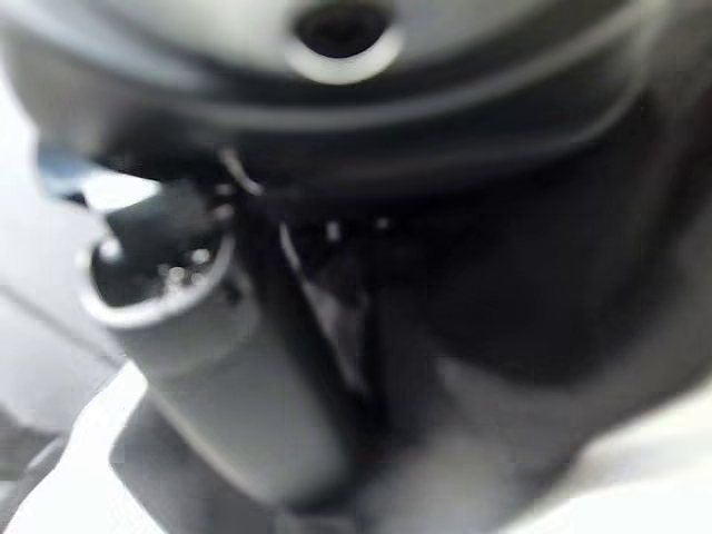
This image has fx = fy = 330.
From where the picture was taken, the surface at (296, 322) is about 6 cm away.
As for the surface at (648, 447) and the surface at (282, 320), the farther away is the surface at (648, 447).
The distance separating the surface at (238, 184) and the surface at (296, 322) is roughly 3 cm.
